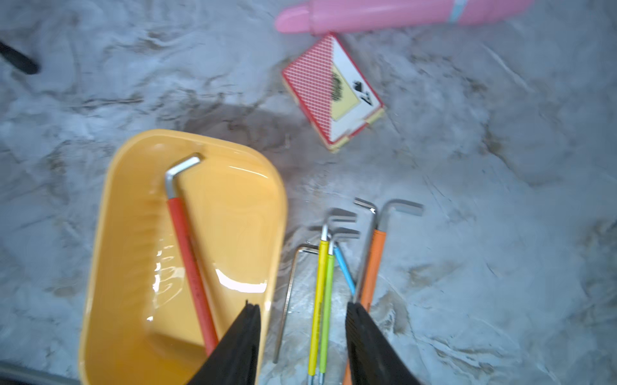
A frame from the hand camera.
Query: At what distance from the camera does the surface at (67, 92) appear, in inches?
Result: 10.3 inches
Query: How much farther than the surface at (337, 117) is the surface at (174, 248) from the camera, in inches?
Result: 1.3 inches
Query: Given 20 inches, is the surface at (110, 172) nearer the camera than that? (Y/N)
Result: Y
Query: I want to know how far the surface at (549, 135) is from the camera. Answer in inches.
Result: 8.6 inches
